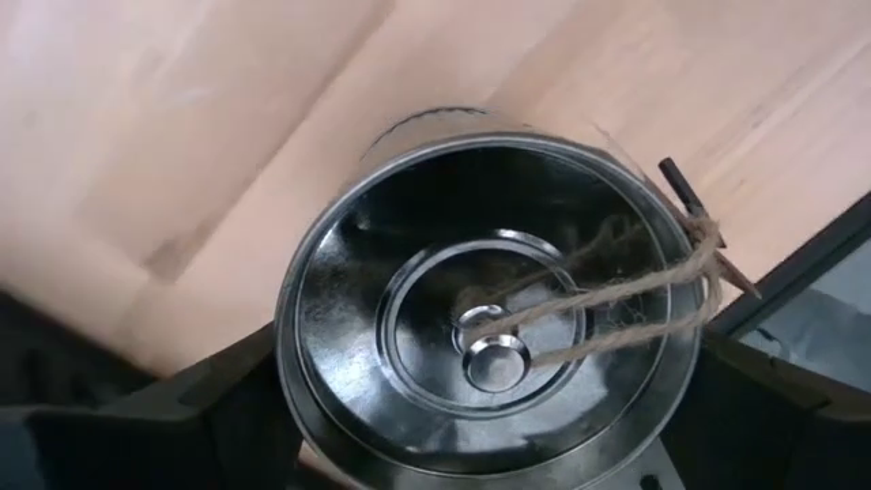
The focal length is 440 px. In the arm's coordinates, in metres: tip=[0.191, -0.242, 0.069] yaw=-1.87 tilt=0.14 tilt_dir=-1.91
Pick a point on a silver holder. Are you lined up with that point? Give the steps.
Silver holder: pixel (497, 365)
Where the gripper would land: (479, 326)
Error right in the picture ≈ -0.004 m
Error up in the picture ≈ 0.010 m, after correcting for the viewing angle (in raw pixels, the point is below the landing spot)
Picture right, in the arm's axes = (cos(yaw), sin(yaw)) = (cos(-1.87), sin(-1.87)) = (-0.295, -0.956)
Picture up, in the arm's axes = (-sin(yaw), cos(yaw)) = (0.956, -0.295)
Move = error right · picture right + error up · picture up = -0.004 · (-0.295, -0.956) + 0.010 · (0.956, -0.295) = (0.011, 0.001) m
New position = tip + move = (0.191, -0.242) + (0.011, 0.001) = (0.202, -0.241) m
Distance to move = √(0.011² + 0.001²) = 0.011 m
Lined up (within 0.02 m)? 0.011 < 0.02, so yes
